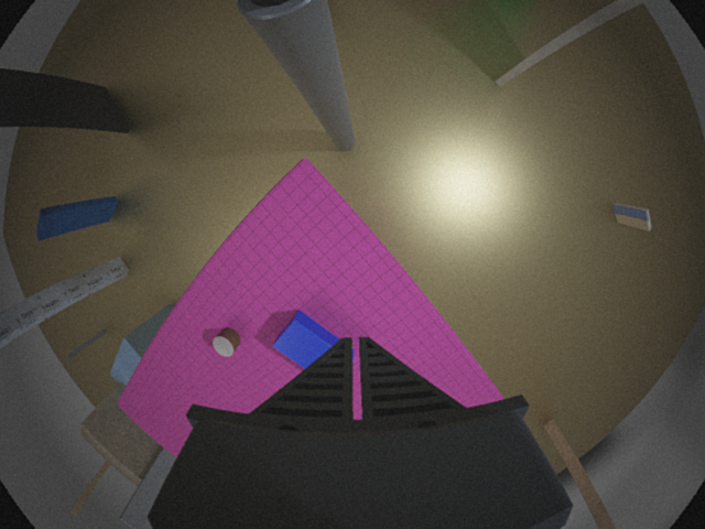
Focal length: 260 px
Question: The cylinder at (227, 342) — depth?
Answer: Roughly 9.7 inches from the viewpoint.

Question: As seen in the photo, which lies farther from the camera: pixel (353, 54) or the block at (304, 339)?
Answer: Pixel (353, 54) is more distant.

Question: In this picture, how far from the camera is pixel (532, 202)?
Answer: Roughly 42.5 inches.

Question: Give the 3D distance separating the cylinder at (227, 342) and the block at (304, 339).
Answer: 3.5 inches or so.

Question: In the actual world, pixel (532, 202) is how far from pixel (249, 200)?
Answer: My estimate is 56.5 inches.

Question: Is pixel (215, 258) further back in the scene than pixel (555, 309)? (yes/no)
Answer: no

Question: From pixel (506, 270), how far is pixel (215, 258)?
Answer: Roughly 53.0 inches.

